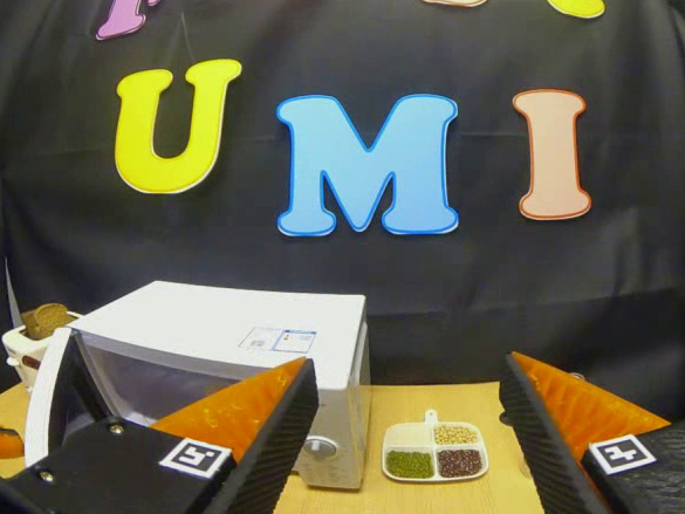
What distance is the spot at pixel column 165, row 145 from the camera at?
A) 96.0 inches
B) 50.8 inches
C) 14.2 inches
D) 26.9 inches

D)

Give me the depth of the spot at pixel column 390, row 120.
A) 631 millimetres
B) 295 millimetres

A)

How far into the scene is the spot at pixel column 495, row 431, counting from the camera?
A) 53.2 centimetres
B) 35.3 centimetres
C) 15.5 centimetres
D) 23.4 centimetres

A)

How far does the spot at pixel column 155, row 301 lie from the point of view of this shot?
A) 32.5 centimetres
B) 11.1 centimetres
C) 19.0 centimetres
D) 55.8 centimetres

D)

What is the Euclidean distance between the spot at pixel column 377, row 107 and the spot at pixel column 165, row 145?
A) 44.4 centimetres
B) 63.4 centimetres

A)

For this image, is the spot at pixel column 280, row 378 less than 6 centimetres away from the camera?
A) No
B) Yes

A)

